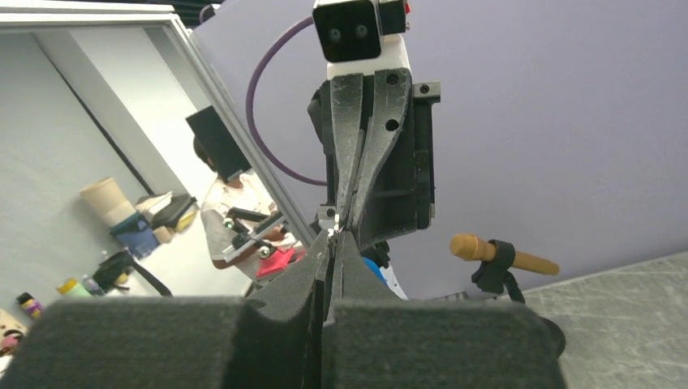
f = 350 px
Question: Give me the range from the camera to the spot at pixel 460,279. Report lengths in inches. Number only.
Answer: 36.4

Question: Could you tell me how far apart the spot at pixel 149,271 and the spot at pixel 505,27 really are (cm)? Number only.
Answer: 274.6

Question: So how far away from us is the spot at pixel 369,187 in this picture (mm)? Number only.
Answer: 176

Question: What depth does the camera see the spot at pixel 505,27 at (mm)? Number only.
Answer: 657

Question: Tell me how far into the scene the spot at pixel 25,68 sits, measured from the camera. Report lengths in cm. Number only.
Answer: 254.1

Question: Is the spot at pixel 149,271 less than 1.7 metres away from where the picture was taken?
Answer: No.

